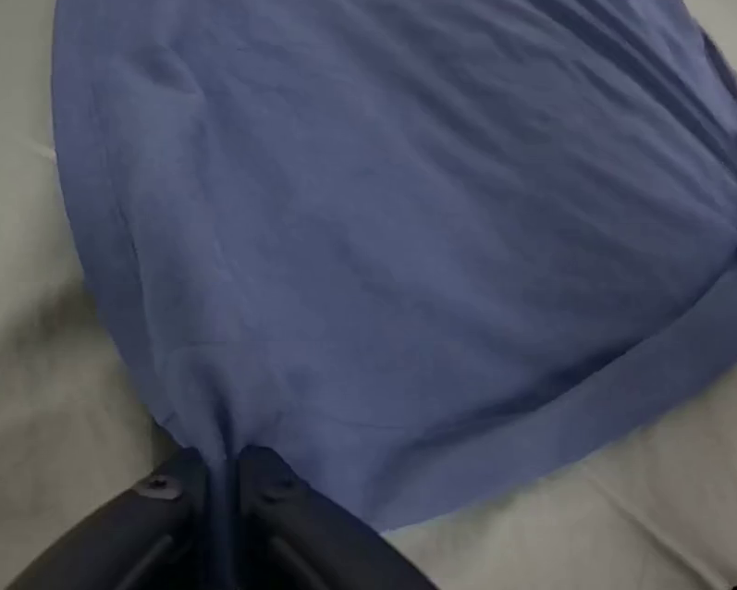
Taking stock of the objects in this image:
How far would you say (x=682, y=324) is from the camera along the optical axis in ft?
0.780

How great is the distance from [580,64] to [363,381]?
29.2 cm

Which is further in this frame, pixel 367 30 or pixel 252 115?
pixel 367 30

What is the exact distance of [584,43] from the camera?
1.177 ft

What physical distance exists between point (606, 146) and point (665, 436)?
0.541ft

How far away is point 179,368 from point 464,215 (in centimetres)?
13.6

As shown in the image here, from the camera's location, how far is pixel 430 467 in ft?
0.535

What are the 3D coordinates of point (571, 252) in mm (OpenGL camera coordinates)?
(95, 17, -236)

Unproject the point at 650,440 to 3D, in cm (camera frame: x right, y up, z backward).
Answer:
(12.7, -6.6, -21.3)

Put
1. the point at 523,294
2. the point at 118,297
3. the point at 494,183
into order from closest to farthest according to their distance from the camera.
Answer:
the point at 118,297 → the point at 523,294 → the point at 494,183

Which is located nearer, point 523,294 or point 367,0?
point 523,294

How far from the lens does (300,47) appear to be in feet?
0.780

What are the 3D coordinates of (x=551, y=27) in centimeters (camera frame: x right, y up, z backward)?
(14.6, 18.9, -34.9)

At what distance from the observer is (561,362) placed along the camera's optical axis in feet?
0.675

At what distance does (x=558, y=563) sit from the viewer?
0.173 meters

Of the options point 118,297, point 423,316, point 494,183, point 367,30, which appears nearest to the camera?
point 118,297

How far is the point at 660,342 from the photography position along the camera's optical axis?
227mm

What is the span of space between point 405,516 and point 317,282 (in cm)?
8.2

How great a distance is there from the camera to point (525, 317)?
0.208 metres

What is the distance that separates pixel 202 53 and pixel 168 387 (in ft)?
0.528

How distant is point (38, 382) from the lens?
5.47 inches

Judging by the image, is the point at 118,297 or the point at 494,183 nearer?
the point at 118,297

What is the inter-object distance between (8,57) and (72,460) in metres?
0.196
